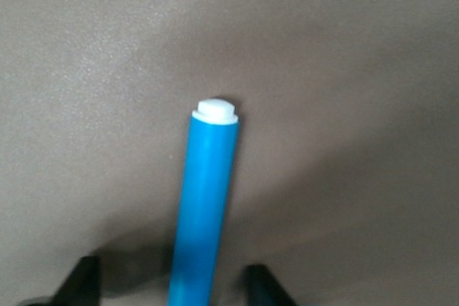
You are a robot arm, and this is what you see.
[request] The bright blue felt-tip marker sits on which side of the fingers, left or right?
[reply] right
